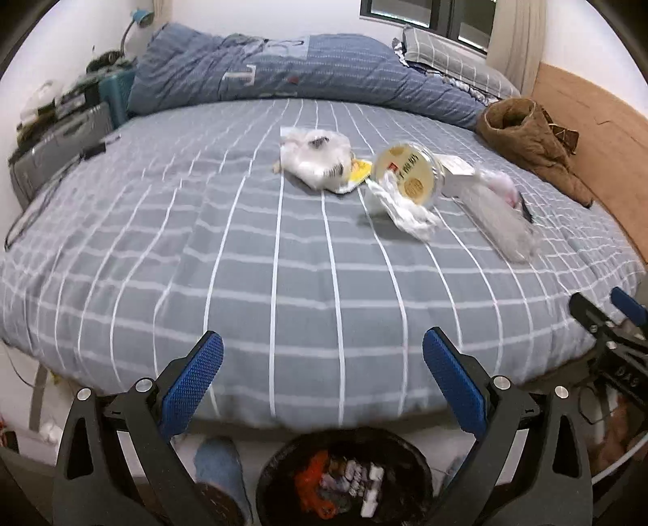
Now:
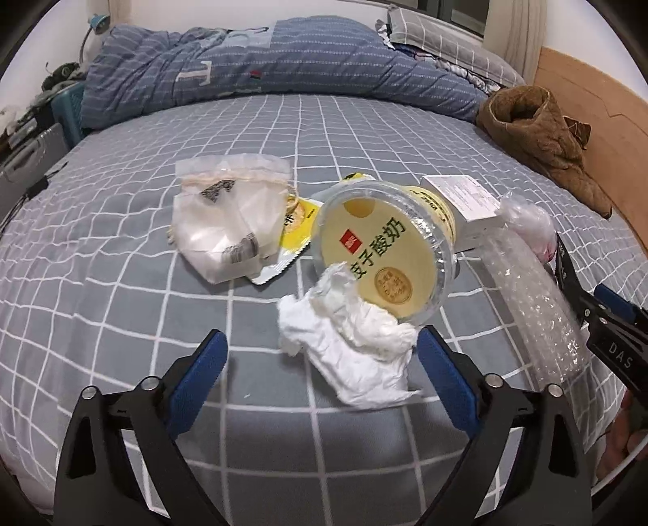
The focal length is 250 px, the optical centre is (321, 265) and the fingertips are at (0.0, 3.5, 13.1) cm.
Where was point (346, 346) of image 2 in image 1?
[396, 205]
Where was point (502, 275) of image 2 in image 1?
[476, 206]
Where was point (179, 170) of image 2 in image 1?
[283, 132]
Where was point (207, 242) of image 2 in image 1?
[311, 167]
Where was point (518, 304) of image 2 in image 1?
[487, 218]
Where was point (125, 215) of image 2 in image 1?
[222, 162]
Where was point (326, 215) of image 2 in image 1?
[380, 156]
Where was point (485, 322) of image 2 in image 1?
[468, 226]
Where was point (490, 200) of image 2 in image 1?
[469, 168]
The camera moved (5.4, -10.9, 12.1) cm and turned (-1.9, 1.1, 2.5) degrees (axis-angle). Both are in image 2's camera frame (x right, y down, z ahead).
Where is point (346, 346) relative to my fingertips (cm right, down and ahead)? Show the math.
Match in image 1: (396, 205)
Lens distortion: small
Without the rotation = (396, 205) rotated by (1.9, -1.1, -2.5) degrees = (389, 193)
Parallax in y = 193 − 346 = -153 px
Pixels from centre = 193 − 265 = -72 px
Depth = (focal length × move down − pixels from centre × move ahead) / parallax = (250 × (-10.9) − (-72) × 12.1) / (-153) = (-2725 − (-871.2)) / (-153) = -1853.8 / (-153) = 12.1 cm
Right of the camera ≈ 1.3 cm
Down from the camera ≈ 4.1 cm
Offset = (right, down, depth) − fingertips = (1.3, 4.1, 12.1) − (0.0, 3.5, 13.1) = (1.3, 0.6, -1.0) cm
Is that point where the fingertips would close? yes
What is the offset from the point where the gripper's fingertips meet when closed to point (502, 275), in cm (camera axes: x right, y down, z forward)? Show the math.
Match in image 1: (476, 206)
Lens distortion: too large to triangulate
Depth by eye ≈ 15.7 cm
Right of the camera ≈ 14.1 cm
Down from the camera ≈ 0.7 cm
Offset = (right, down, depth) − fingertips = (14.1, 0.7, 15.7) − (0.0, 3.5, 13.1) = (14.1, -2.8, 2.6) cm
Is that point where the fingertips would close? no
